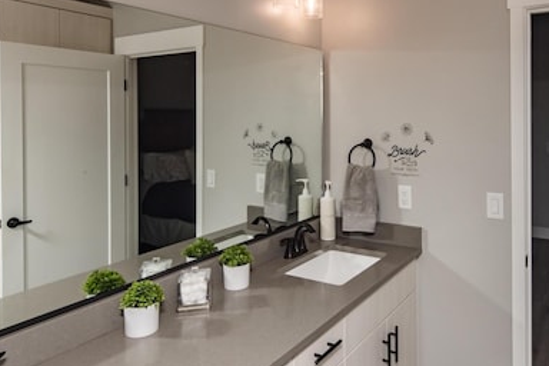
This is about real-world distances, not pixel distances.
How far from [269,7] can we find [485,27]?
3.14ft

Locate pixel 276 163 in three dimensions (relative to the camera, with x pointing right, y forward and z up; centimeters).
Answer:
(2, 227, 9)

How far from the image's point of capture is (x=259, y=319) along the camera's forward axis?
1.52 metres

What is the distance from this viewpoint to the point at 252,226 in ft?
6.97

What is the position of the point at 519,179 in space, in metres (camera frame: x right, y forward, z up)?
(1.03, 1.94, 0.01)

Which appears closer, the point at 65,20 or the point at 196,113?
the point at 65,20

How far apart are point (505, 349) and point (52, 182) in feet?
6.15

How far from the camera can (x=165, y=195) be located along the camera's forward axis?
178cm

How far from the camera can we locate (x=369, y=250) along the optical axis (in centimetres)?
222

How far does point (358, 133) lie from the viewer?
2.42m

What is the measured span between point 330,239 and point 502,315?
0.85m

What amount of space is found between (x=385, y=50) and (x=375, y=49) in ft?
0.18

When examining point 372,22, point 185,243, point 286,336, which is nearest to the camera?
point 286,336

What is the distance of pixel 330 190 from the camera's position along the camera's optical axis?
249cm

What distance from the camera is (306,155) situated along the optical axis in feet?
7.92

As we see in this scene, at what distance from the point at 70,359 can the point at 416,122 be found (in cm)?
165

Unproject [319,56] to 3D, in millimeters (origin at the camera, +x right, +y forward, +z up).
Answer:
(235, 2467, 645)

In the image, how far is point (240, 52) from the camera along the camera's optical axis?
208cm

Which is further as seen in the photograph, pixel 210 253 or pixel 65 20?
pixel 210 253

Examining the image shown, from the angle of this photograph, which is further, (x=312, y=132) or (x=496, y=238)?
(x=312, y=132)

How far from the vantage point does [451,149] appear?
83.6 inches

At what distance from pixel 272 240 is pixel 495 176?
101 cm

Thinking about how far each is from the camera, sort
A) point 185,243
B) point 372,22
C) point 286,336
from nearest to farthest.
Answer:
1. point 286,336
2. point 185,243
3. point 372,22
